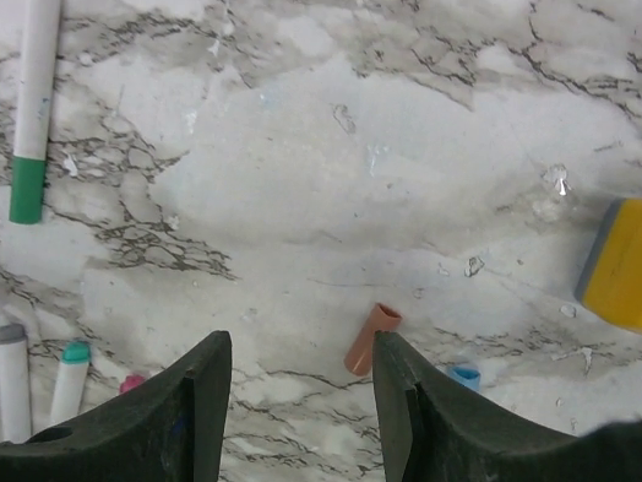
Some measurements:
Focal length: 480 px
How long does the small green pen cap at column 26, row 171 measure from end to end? 3.0 cm
